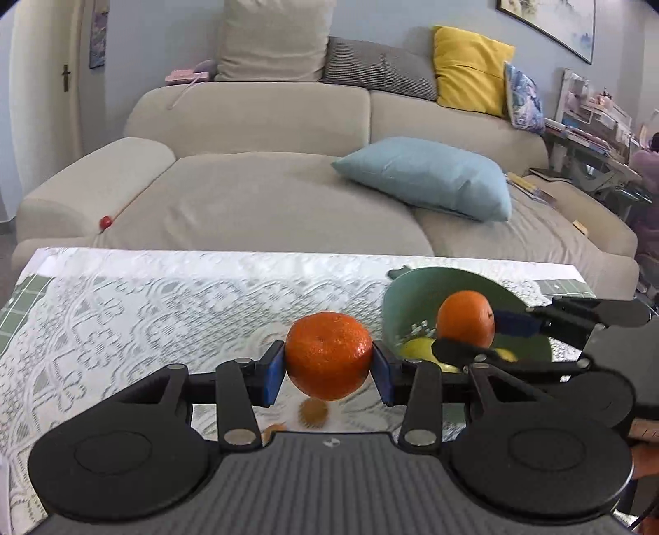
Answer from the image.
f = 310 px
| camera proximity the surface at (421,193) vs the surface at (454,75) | surface at (421,193) |
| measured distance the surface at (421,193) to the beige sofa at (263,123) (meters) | 0.683 |
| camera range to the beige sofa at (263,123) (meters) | 1.027 |
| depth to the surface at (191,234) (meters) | 0.535 |
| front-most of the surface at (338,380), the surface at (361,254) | surface at (338,380) |
